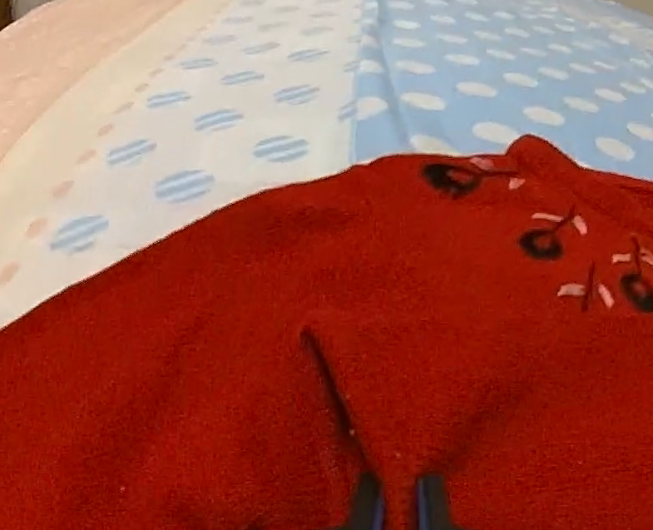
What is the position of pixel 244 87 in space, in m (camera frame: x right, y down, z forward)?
(-0.059, -0.125, 0.339)

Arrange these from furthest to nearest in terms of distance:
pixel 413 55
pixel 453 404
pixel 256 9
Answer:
pixel 256 9 > pixel 413 55 > pixel 453 404

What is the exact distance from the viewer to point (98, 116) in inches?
12.29

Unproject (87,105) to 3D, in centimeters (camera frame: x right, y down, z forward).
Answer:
(-17.4, -12.2, 33.0)

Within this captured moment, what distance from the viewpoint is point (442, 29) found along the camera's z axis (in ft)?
1.618

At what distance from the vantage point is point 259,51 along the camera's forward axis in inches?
15.87

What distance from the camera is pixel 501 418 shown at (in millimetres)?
136

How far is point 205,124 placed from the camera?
29.6cm

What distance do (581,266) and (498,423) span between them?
0.334 ft

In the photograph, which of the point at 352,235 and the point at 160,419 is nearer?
the point at 160,419

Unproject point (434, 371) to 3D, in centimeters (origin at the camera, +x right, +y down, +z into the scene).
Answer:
(3.2, 3.1, 14.5)

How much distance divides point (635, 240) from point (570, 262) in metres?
0.053

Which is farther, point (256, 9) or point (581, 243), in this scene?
point (256, 9)

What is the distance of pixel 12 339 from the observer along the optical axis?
16.4cm

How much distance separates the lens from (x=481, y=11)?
1.928ft

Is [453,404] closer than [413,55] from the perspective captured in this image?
Yes

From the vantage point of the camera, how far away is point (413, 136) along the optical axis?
0.289m

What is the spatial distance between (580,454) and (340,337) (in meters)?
0.081

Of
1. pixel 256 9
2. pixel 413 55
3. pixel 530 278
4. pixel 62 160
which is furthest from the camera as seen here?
pixel 256 9

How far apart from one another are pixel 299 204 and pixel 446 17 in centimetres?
44.7

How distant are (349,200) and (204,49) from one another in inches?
10.97

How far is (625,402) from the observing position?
139mm

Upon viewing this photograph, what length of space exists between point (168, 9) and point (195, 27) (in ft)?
0.403
